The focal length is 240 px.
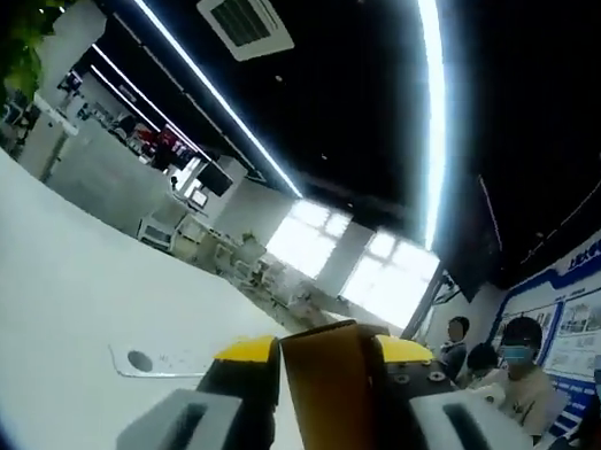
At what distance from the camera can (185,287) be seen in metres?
0.657

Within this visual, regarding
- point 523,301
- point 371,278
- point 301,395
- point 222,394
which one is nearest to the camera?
point 222,394

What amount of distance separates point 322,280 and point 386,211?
187.4 centimetres

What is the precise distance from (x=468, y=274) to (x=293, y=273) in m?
3.909

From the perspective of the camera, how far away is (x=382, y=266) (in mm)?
4570

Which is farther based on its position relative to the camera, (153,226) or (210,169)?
(210,169)

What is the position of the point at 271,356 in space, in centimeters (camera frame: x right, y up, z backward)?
(-1.4, -5.7, -9.5)

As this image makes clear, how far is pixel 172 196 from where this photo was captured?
2.210 m

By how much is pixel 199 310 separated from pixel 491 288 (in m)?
5.268

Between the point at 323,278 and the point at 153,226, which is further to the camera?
the point at 323,278

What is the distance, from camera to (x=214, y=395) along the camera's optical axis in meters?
0.061

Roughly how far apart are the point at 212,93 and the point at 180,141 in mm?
1441

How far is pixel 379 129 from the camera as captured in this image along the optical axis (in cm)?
253.1

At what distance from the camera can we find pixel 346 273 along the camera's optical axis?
4.761m

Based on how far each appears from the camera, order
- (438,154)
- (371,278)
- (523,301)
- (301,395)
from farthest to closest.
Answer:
(371,278) → (523,301) → (438,154) → (301,395)

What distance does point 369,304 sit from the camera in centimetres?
428.3

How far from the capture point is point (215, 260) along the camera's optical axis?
347.1 centimetres

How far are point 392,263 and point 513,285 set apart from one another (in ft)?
8.748

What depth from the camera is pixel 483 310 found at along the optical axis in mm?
3526

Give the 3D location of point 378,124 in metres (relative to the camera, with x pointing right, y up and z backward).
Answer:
(0.862, 1.145, -2.468)

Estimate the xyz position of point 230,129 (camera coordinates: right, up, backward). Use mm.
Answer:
(-1467, 1972, -4577)

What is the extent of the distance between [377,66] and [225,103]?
261.3 cm

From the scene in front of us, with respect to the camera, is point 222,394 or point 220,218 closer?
point 222,394
